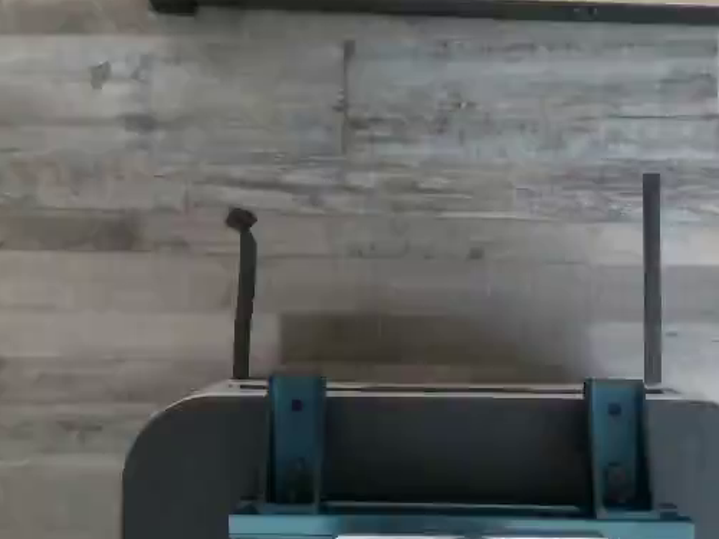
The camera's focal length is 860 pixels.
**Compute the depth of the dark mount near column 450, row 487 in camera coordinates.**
26.1 in

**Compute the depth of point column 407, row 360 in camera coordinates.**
38.8 in

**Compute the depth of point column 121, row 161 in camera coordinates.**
39.7 in

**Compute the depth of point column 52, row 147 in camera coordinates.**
39.9 in

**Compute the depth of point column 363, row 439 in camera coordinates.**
26.3 in

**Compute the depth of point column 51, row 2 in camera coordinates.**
40.0 in

